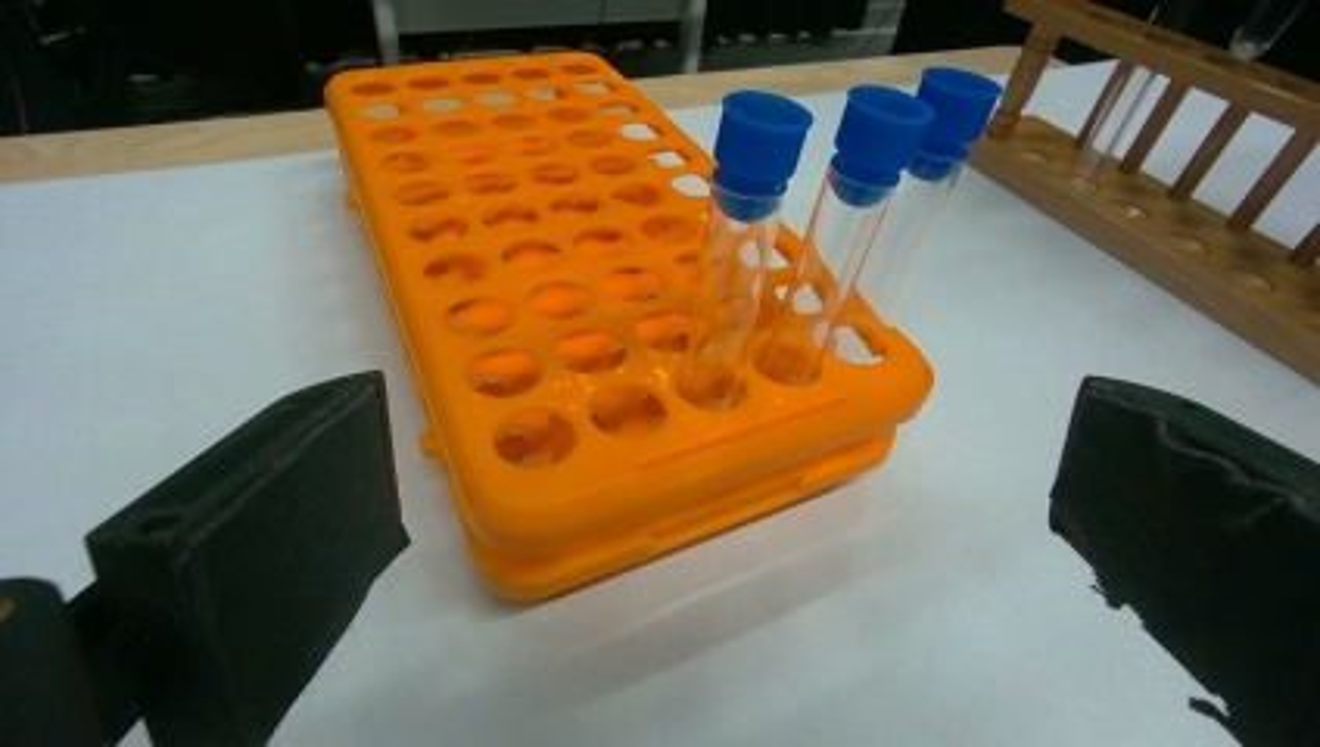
What's the minimum gripper opening that fits around the blue cap at (764, 119) in inches?
Answer:
0.6 inches
